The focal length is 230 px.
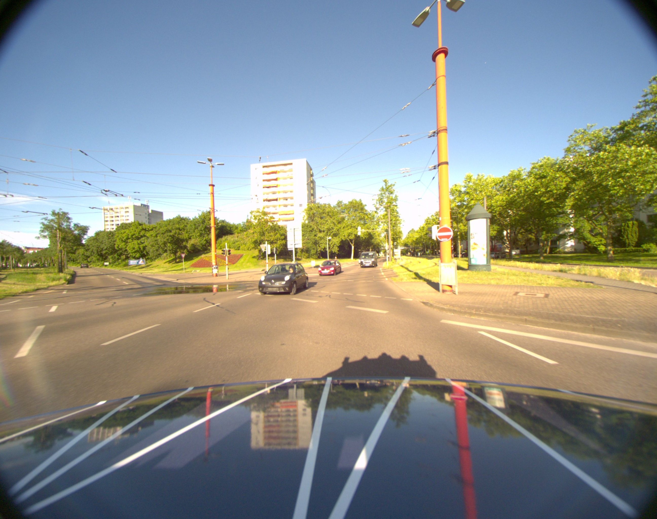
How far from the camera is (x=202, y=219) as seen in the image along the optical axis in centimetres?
5331

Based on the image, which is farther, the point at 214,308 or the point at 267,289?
the point at 267,289

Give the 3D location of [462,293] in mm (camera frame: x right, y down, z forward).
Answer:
(5550, 1323, 9673)

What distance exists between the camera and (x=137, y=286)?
17626 mm

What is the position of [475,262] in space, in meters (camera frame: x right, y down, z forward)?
(11.05, 0.01, 17.54)

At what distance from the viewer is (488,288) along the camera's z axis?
34.2 ft

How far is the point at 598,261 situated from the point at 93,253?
399 ft

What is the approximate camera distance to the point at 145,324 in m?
6.45

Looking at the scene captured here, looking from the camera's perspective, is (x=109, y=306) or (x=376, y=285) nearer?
(x=109, y=306)

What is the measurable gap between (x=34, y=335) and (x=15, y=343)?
1.87ft

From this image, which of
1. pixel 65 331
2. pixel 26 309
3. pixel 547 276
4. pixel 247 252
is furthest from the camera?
pixel 247 252

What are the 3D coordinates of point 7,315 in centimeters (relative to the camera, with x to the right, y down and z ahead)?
(-1158, 190, 828)

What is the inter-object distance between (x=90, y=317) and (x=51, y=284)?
61.6 ft

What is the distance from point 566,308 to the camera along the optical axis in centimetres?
672

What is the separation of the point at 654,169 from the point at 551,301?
19459mm

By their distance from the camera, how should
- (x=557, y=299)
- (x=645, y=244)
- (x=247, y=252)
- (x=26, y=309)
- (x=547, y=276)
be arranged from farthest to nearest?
(x=247, y=252)
(x=645, y=244)
(x=547, y=276)
(x=26, y=309)
(x=557, y=299)

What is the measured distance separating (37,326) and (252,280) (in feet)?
47.2

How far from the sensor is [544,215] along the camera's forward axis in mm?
36202

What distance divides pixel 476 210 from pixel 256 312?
17.7 m

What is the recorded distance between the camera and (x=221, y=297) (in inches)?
446

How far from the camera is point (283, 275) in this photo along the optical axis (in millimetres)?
12403

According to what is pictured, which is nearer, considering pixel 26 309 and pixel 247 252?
pixel 26 309

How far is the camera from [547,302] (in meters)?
7.52
